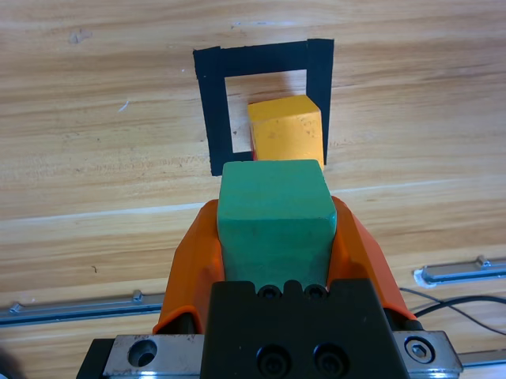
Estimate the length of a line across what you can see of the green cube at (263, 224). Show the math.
Actual size ≈ 4.0 cm
Edges: (217, 226), (336, 223)
Size in pixels = √((336 − 217)² + (226 − 223)²) = 119 px
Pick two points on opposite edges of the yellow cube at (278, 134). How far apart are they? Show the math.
Actual size ≈ 4.0 cm
Edges: (252, 136), (322, 131)
Size in pixels = √((322 − 252)² + (136 − 131)²) = 70 px
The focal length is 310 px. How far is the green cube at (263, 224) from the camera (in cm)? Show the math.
Depth = focal length × actual size ÷ size in pixels = 310 × 4.0 ÷ 119 = 10.4 cm
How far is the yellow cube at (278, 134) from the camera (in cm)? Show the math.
Depth = focal length × actual size ÷ size in pixels = 310 × 4.0 ÷ 70 = 17.7 cm
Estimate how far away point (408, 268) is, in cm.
35.3
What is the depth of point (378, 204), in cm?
30.4
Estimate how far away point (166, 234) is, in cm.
30.7
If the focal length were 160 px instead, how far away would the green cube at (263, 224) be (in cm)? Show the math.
Depth = focal length × actual size ÷ size in pixels = 160 × 4.0 ÷ 119 = 5.4 cm
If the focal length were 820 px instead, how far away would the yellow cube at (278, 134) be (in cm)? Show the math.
Depth = focal length × actual size ÷ size in pixels = 820 × 4.0 ÷ 70 = 46.9 cm
